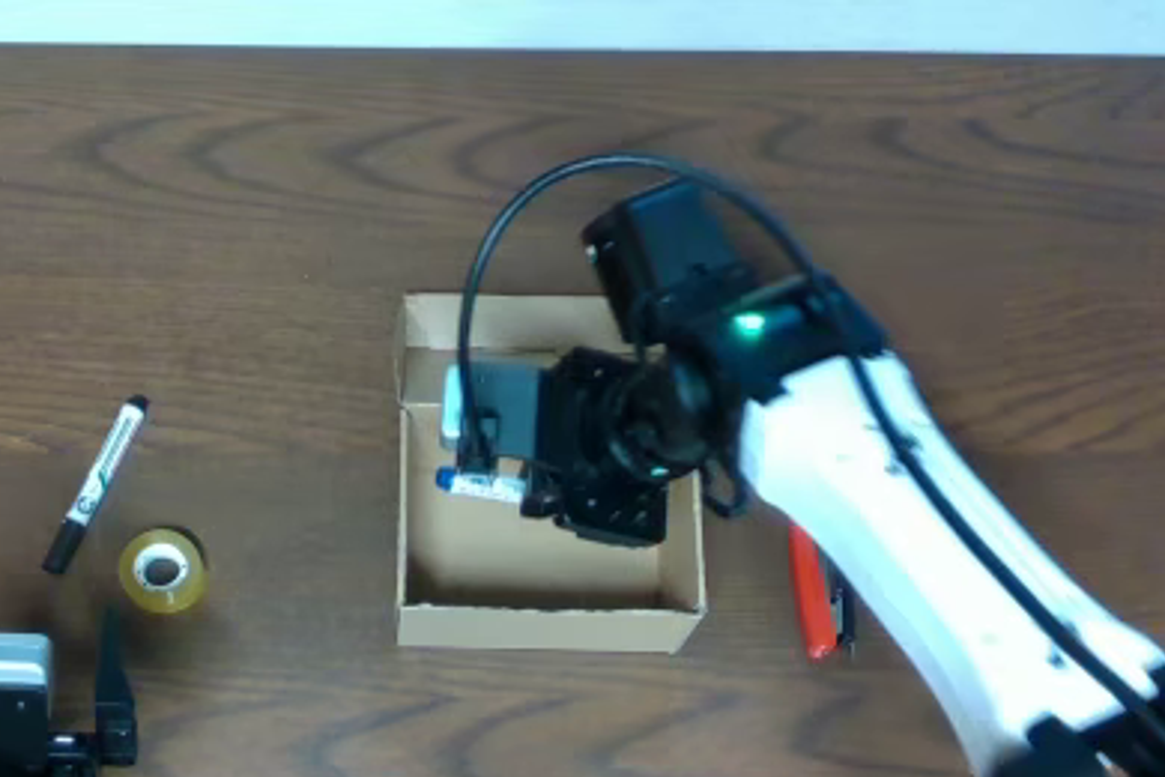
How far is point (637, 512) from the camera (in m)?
0.731
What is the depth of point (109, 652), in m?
0.740
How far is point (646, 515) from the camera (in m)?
0.733
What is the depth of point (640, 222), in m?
0.628
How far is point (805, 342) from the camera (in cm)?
55.8
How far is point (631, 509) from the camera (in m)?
0.729
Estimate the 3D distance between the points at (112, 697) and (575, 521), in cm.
25.9
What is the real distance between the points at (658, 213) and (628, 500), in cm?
16.4
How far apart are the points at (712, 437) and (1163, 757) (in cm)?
21.4
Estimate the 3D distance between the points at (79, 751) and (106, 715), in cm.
2.7
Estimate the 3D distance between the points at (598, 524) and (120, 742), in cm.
28.1
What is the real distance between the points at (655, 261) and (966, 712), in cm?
25.1
